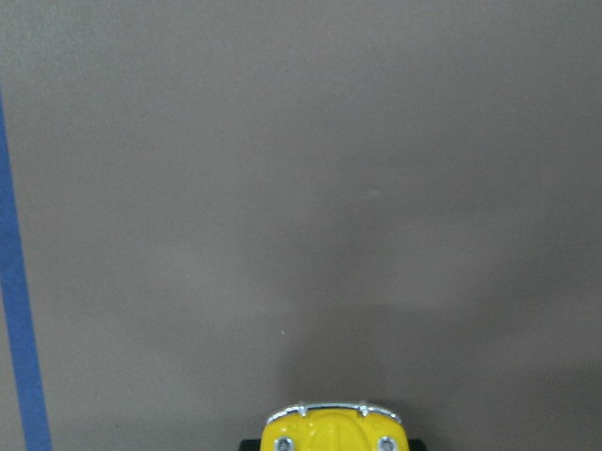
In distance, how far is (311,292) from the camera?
166 millimetres

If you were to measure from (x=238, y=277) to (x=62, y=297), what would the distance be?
0.067m

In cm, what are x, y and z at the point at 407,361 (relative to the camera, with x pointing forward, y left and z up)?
(16.8, -4.1, -5.1)

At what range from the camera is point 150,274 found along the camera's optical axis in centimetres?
16.5

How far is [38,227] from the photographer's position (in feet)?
0.537

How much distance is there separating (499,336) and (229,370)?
104 millimetres

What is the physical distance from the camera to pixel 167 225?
0.164 metres

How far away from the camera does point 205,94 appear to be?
0.525 ft

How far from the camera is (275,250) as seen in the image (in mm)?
165

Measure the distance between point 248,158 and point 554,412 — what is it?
0.153 metres

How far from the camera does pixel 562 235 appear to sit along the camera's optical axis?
0.539 ft

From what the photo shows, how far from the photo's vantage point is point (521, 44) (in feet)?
0.519

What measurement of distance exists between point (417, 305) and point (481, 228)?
38mm

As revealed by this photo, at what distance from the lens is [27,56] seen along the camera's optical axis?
0.522ft

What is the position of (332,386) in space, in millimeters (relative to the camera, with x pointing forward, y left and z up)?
(168, -12, -61)

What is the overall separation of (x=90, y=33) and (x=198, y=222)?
3.10 inches

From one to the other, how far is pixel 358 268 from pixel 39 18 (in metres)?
0.149

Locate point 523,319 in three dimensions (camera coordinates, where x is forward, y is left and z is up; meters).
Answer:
(0.167, -0.085, -0.035)
